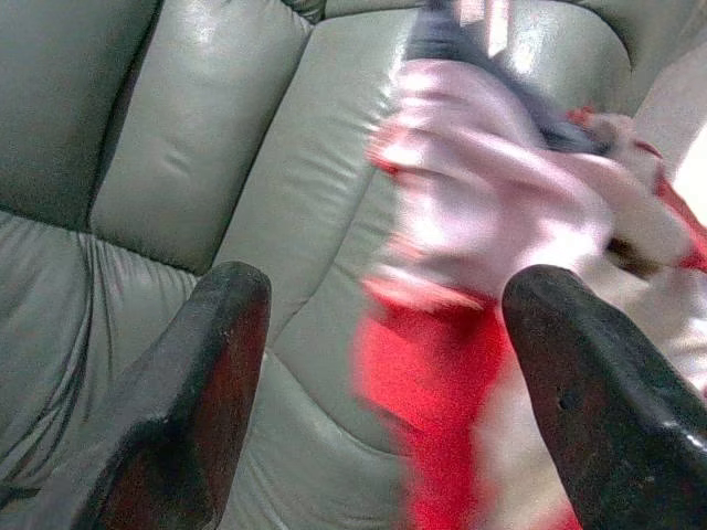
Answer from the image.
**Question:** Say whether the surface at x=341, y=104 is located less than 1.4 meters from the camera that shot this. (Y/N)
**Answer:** Y

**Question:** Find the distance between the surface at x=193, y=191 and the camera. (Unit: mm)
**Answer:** 816

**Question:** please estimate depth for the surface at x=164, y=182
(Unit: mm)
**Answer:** 809

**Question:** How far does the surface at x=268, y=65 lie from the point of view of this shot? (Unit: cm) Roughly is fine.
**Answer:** 80

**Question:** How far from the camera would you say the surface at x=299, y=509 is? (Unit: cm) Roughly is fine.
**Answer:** 56

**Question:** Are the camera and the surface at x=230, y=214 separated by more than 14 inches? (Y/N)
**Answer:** Y

